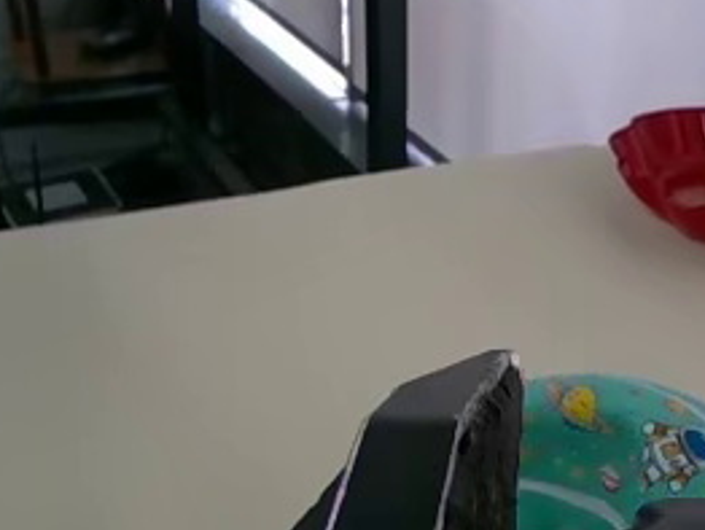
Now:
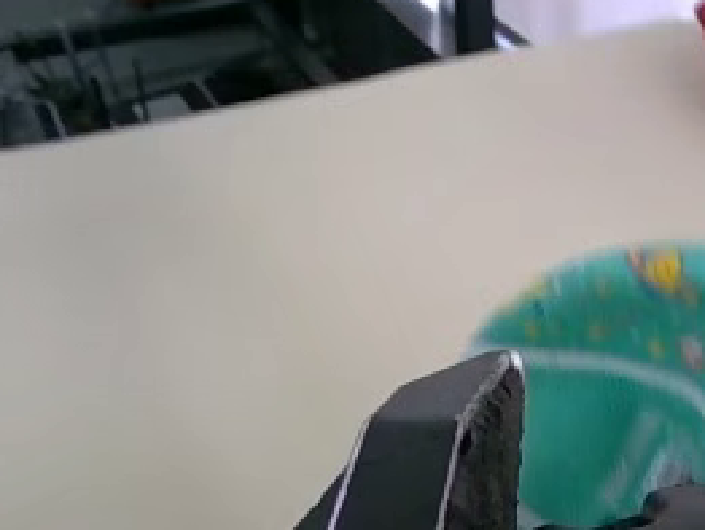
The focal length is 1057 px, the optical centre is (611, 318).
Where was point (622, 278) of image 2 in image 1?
[545, 411]
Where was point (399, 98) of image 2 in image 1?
[314, 207]
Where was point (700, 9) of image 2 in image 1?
[613, 137]
